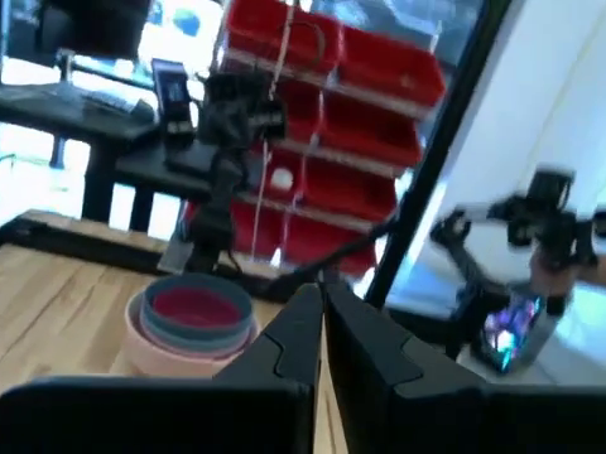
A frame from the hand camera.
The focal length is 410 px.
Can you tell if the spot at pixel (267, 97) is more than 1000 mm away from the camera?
Nope

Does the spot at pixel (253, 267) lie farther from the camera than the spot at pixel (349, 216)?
Nope

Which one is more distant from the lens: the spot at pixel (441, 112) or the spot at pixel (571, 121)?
spot at pixel (571, 121)

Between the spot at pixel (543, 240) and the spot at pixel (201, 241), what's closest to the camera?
spot at pixel (543, 240)

